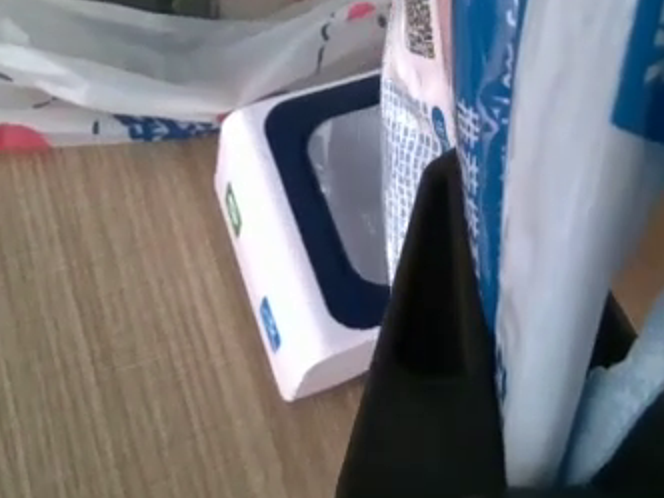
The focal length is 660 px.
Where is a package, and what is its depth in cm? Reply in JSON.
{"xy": [587, 93], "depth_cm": 5.5}
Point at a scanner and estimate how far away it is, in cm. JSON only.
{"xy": [309, 255], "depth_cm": 19.5}
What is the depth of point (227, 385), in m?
0.229
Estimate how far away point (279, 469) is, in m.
0.221
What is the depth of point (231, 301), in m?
0.242
